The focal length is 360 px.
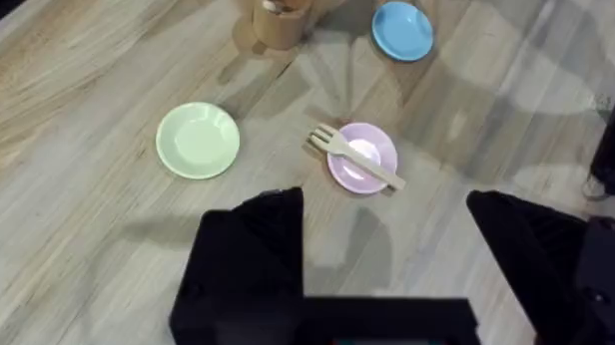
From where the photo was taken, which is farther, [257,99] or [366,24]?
[366,24]

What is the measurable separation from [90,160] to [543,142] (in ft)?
1.70

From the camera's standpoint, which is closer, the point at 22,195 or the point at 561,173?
the point at 22,195

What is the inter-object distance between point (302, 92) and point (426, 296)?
25.8cm

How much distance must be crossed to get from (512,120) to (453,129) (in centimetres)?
8.7

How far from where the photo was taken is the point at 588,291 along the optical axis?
97 millimetres

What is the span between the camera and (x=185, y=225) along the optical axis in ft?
1.14

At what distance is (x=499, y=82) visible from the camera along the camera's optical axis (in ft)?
1.54

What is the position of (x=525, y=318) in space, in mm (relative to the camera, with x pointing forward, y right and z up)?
(402, 240, -161)

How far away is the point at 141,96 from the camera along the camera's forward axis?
0.37 meters

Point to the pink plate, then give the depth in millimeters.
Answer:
(354, 176), 388 millimeters

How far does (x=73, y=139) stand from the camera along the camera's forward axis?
34.3cm

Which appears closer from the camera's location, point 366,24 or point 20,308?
point 20,308

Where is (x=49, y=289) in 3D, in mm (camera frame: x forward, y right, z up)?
(313, -224, -102)

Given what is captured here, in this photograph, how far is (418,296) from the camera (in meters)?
0.38

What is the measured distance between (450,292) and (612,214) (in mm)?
252

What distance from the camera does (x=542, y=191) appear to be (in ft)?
1.46

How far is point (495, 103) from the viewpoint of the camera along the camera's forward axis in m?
0.46
